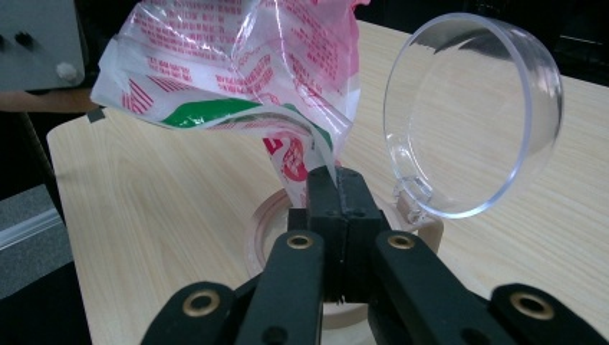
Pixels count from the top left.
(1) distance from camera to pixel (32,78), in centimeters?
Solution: roughly 10.5 centimeters
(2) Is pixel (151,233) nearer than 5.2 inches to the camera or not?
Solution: no
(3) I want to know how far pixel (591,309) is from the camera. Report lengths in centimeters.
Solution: roughly 20.5 centimeters
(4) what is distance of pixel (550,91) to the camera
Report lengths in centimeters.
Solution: roughly 9.5 centimeters
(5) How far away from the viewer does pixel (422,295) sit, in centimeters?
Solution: roughly 5.7 centimeters
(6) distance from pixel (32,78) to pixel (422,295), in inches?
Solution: roughly 5.3 inches
